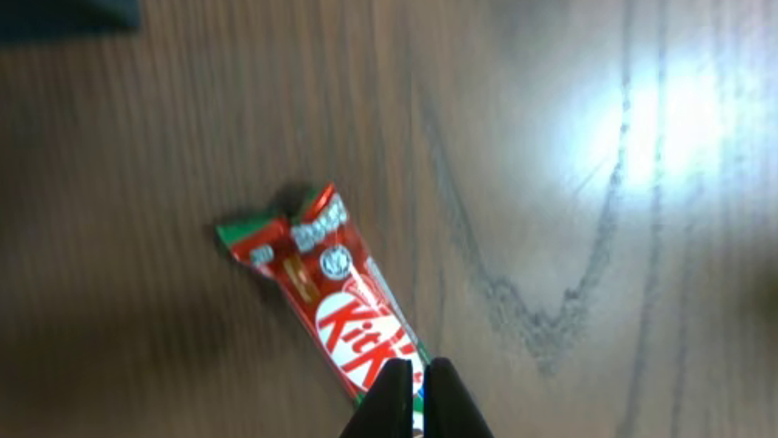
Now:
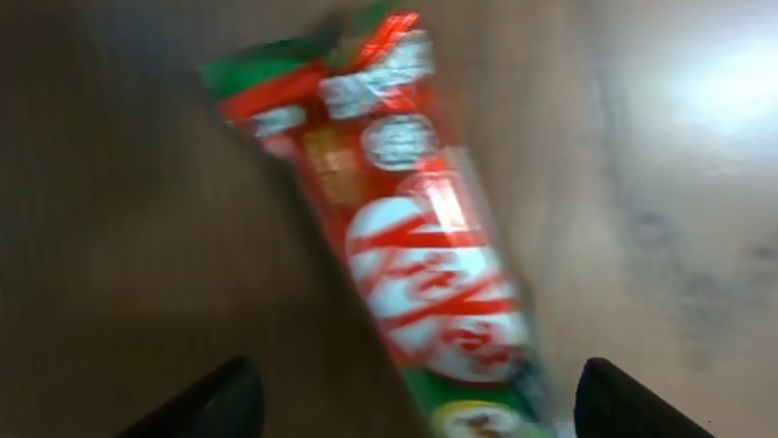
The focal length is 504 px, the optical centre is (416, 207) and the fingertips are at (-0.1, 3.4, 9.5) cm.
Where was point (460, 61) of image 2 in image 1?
[367, 204]
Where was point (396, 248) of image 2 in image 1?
[344, 322]
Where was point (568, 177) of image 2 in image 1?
[446, 264]
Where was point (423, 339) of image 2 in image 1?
[365, 375]
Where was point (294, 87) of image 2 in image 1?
[273, 235]
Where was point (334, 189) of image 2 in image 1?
[305, 292]
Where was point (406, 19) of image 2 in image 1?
[331, 189]
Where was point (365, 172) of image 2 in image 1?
[321, 280]
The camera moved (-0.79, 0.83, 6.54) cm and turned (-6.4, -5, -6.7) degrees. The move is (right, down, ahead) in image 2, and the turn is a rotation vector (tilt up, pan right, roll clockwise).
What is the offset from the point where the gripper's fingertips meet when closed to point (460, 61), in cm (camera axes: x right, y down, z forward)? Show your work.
Same point in image 1: (367, 204)
Lens distortion: small
With the camera's turn undone = (367, 204) rotated by (6.4, 5, 6.7) degrees = (415, 145)
Disparity in y = 145 − 61 = 84 px
Pixels from centre = 145 − 207 = -62 px
Depth = (focal length × move down − pixels from centre × move ahead) ÷ disparity = (504 × 0.83 − (-62) × 6.54) ÷ 84 = (418.32 − (-405.48)) ÷ 84 = 823.8 ÷ 84 = 9.8 cm
Right of the camera = (x − centre x) × depth ÷ focal length = (460 − 416) × 9.8 ÷ 504 = 0.9 cm
Down from the camera = (y − centre y) × depth ÷ focal length = (61 − 207) × 9.8 ÷ 504 = -2.8 cm
Offset = (right, down, depth) − fingertips = (0.9, -2.8, 9.8) − (-0.1, 3.4, 9.5) = (1.0, -6.2, 0.3) cm
If I closed now, would that point be between the fingertips? no
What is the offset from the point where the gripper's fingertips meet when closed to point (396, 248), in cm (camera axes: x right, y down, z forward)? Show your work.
Same point in image 1: (344, 322)
Lens distortion: small, but the shift is too small to rely on once the turn is undone
Depth ≈ 9.0 cm
Right of the camera = (x − centre x) × depth ÷ focal length = (396 − 416) × 9.0 ÷ 504 = -0.4 cm
Down from the camera = (y − centre y) × depth ÷ focal length = (248 − 207) × 9.0 ÷ 504 = 0.7 cm
Offset = (right, down, depth) − fingertips = (-0.4, 0.7, 9.0) − (-0.1, 3.4, 9.5) = (-0.3, -2.7, -0.5) cm
If I closed now, would that point be between the fingertips? no
